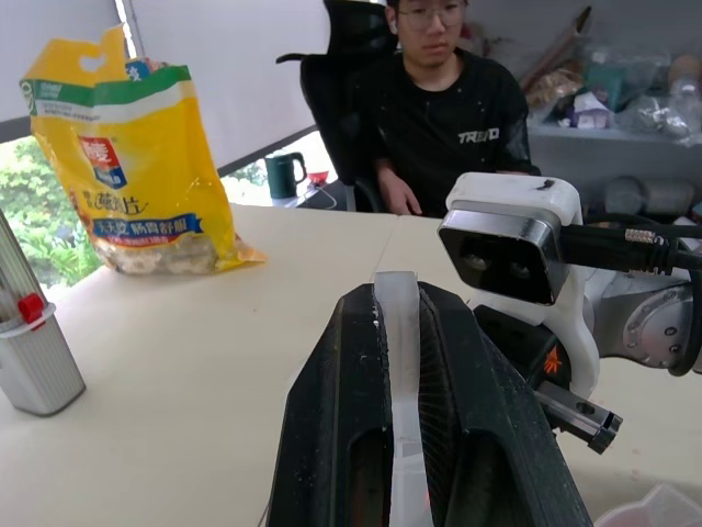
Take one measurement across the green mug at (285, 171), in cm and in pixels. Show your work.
Physical size ~ 15.1 cm
Opposite edges: (283, 155), (290, 196)
Size in pixels = sqrt((290 - 283)**2 + (196 - 155)**2) = 42 px
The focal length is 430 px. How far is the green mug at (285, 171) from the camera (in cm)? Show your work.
Distance = focal length * physical size / size in pixels = 430 * 15.1 / 42 = 154.6 cm
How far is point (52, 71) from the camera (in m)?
0.476
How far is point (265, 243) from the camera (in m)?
0.646
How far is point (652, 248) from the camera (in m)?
0.131
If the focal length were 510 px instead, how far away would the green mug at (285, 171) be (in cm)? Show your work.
Distance = focal length * physical size / size in pixels = 510 * 15.1 / 42 = 183.4 cm
